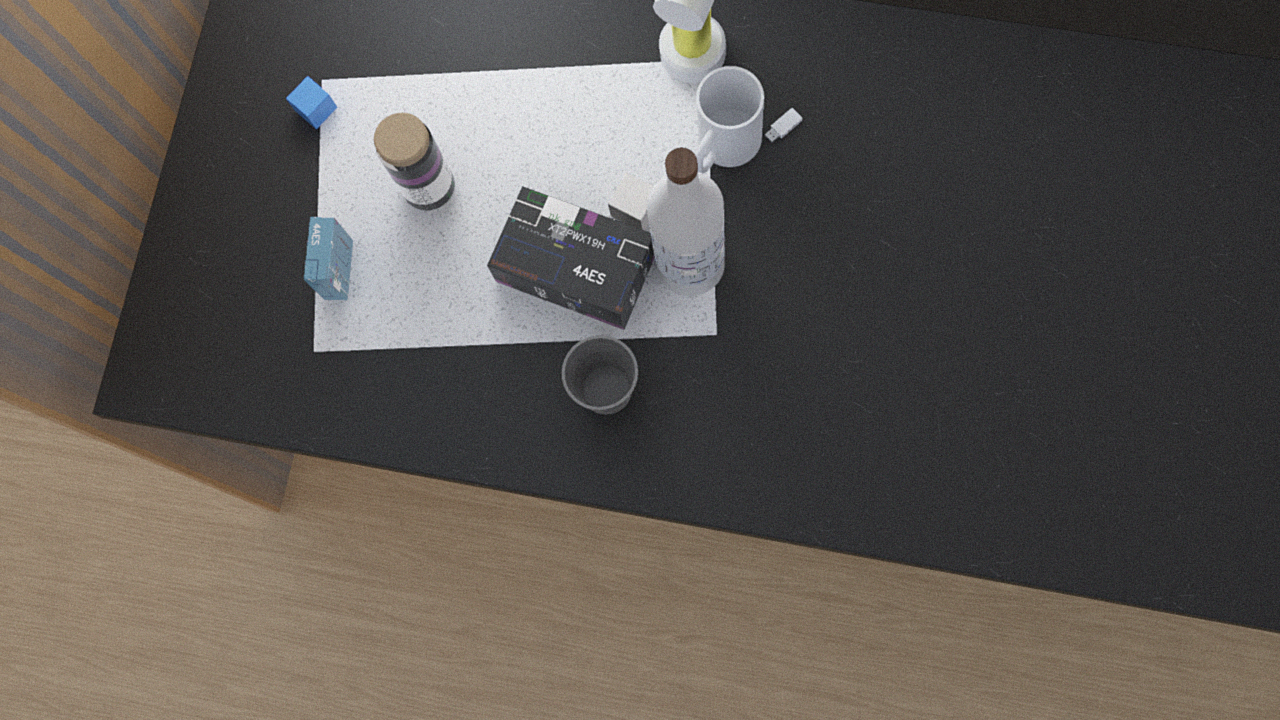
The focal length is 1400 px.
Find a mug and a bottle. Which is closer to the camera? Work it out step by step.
Mug: at (728, 107), depth ~ 159.3 cm
Bottle: at (687, 226), depth ~ 135.2 cm
Compare the depths: 135.2 < 159.3
Closer to the camera: bottle
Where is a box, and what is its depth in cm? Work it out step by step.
Position in the image: (328, 258)
Edges: (324, 299), (332, 217)
Size in pixels = sqrt((332 - 324)**2 + (299 - 217)**2) = 82 px
Real size ~ 9.3 cm
Distance from the camera = focal length * real size / size in pixels = 1400 * 9.3 / 82 = 158.8 cm
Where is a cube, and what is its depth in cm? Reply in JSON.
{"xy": [631, 201], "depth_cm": 153.8}
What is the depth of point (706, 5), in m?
1.456
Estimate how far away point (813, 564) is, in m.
2.311
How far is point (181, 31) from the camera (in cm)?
174.1
